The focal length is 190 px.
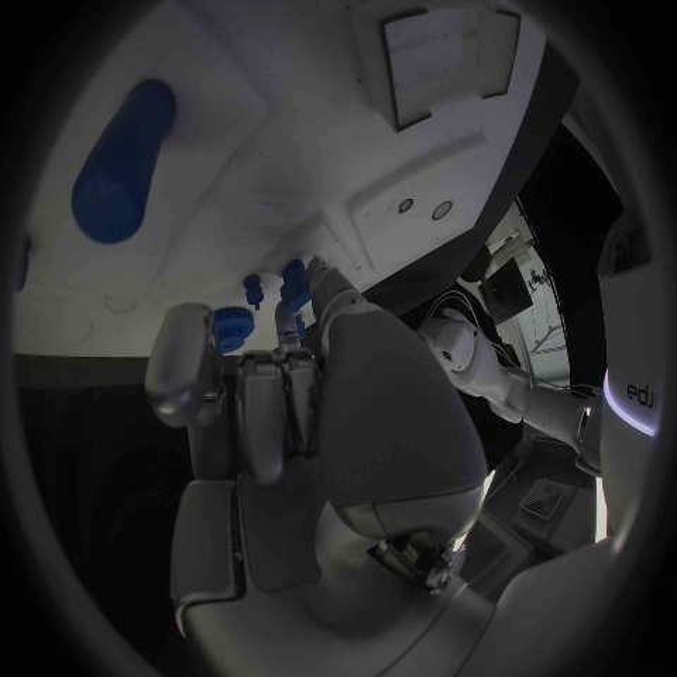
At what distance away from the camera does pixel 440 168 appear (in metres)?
0.108

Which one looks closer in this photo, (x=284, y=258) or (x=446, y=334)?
(x=284, y=258)

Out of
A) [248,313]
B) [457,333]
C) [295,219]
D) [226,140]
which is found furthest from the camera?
[457,333]

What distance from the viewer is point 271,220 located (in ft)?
0.359

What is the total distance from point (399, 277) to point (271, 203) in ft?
0.851

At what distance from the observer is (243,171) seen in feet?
0.241

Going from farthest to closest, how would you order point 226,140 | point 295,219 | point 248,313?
point 248,313, point 295,219, point 226,140

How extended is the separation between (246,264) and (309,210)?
5.7 cm

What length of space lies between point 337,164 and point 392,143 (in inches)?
1.34

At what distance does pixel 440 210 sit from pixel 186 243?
0.695ft

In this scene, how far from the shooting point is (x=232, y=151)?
0.201 feet

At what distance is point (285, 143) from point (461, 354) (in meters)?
0.364

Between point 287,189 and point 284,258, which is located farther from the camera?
point 284,258

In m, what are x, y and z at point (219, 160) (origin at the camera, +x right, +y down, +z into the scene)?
(-0.050, -0.063, 0.062)

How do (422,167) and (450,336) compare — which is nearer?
(422,167)

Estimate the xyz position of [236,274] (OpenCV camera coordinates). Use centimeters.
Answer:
(-7.5, -3.9, 13.5)

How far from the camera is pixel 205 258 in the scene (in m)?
0.107

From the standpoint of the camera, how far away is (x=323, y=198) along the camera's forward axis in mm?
108

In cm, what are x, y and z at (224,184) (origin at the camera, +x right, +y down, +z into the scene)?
(-5.3, -6.1, 7.4)

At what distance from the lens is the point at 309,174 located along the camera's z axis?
0.091m

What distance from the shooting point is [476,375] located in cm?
32.6

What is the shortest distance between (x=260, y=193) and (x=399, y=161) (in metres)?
0.087

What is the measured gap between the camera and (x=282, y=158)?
0.253 feet
